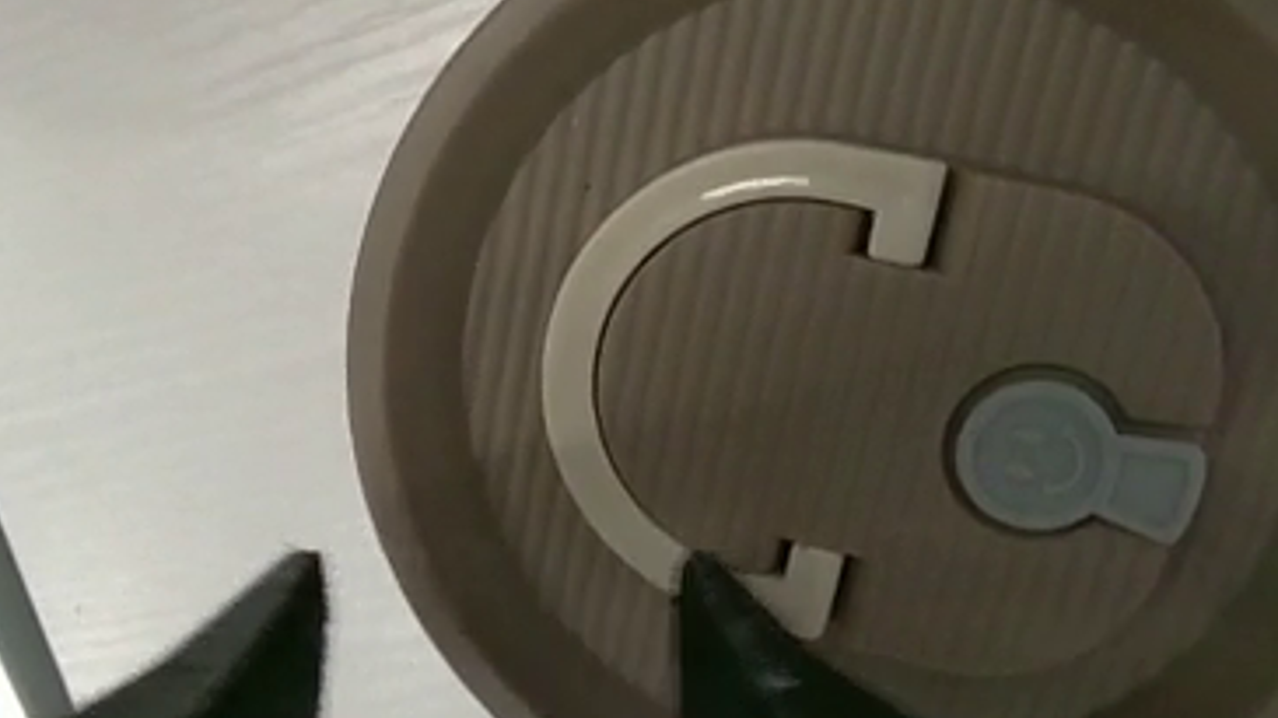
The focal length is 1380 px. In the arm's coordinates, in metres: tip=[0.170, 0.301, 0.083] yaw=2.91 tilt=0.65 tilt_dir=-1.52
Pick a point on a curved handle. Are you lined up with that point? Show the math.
Curved handle: at (575, 348)
Spot straight below the gripper: (521, 530)
Offset right in the picture ≈ 0.007 m
Offset up in the picture ≈ 0.023 m
Picture right, in the arm's axes = (cos(yaw), sin(yaw)) = (cos(2.91), sin(2.91)) = (-0.973, 0.230)
Picture up, in the arm's axes = (-sin(yaw), cos(yaw)) = (-0.230, -0.973)
Move = offset right × picture right + offset up × picture up = 0.007 × (-0.973, 0.230) + 0.023 × (-0.230, -0.973) = (-0.012, -0.021) m
Target = tip + move = (0.170, 0.301) + (-0.012, -0.021) = (0.158, 0.280) m
Length of the move = √((-0.012)² + (-0.021)²) = 0.024 m
Lined up (within 0.02 m)? 0.024 ≥ 0.02, so no
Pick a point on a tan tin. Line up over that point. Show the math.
Tan tin: at (1230, 64)
Spot straight below the gripper: (521, 530)
Offset right in the picture ≈ 0.069 m
Offset up in the picture ≈ 0.055 m
Picture right, in the arm's axes = (cos(yaw), sin(yaw)) = (cos(2.91), sin(2.91)) = (-0.973, 0.230)
Picture up, in the arm's axes = (-sin(yaw), cos(yaw)) = (-0.230, -0.973)
Move = offset right × picture right + offset up × picture up = 0.069 × (-0.973, 0.230) + 0.055 × (-0.230, -0.973) = (-0.080, -0.038) m
Target = tip + move = (0.170, 0.301) + (-0.080, -0.038) = (0.090, 0.263) m
Length of the move = √((-0.080)² + (-0.038)²) = 0.089 m
Lined up before moving (within 0.02 m)? 0.089 ≥ 0.02, so no
